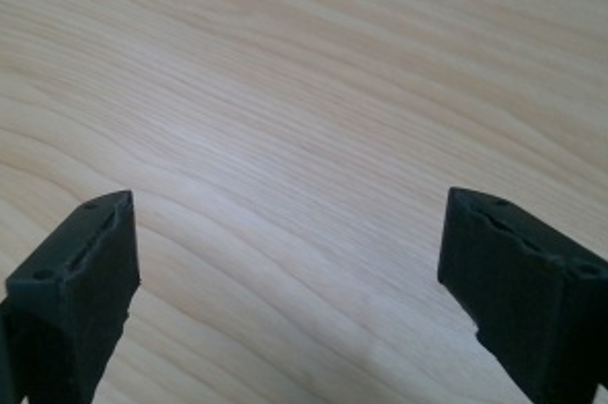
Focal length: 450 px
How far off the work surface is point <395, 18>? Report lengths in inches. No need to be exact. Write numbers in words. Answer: Zero inches.
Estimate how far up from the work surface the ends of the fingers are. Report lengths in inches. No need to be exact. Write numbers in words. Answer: Two inches.
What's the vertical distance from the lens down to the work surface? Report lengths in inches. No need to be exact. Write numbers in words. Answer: Six inches.
